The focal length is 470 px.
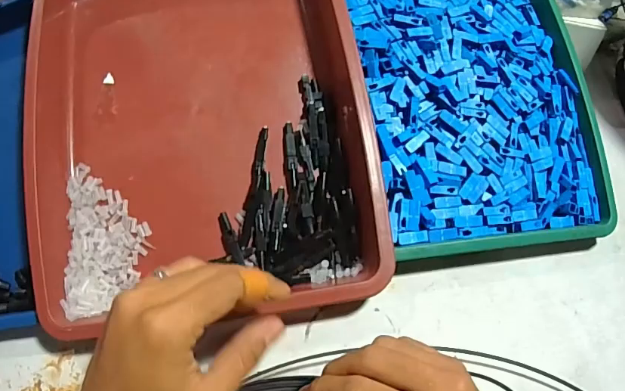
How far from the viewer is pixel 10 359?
31.4cm

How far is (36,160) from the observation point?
317mm

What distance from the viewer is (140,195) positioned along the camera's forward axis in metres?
0.364

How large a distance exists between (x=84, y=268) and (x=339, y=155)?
22.3 centimetres

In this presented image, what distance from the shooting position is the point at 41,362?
314 mm

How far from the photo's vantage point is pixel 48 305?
0.971ft

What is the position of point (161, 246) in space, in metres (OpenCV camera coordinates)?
(-0.121, 0.038, 0.359)

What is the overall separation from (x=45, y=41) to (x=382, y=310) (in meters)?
0.365

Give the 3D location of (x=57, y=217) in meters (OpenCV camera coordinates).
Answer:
(-0.201, 0.009, 0.331)

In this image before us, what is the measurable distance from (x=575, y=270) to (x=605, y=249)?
50 millimetres

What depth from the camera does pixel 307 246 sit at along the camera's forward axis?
1.158ft

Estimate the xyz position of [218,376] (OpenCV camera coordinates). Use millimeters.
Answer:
(-48, 91, 220)

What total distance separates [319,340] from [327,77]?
216 mm

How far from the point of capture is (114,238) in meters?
0.352

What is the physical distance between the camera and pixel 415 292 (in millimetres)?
357

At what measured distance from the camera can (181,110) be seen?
0.380m
